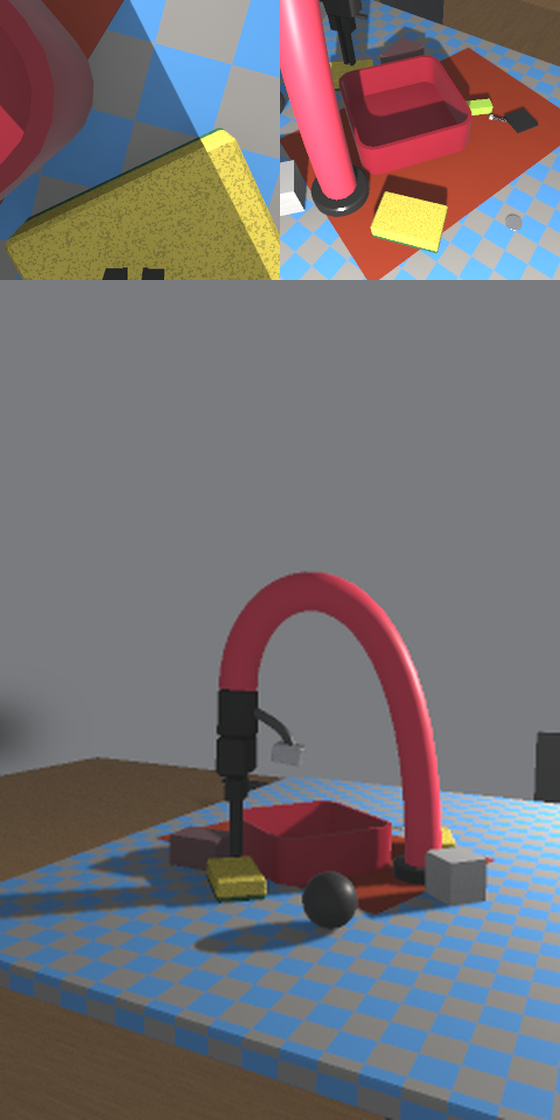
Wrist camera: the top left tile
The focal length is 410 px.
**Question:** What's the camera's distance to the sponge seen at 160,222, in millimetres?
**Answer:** Maybe 158 millimetres.

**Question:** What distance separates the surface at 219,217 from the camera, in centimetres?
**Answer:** About 15.7 centimetres.

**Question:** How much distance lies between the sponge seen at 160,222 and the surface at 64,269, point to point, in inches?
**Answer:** It comes to 1.7 inches.

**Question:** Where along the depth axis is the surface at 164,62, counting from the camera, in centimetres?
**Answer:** Somewhere near 17.7 centimetres.

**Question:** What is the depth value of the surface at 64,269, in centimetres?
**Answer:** It's 16.3 centimetres away.

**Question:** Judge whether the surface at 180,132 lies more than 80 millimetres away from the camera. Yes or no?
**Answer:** Yes

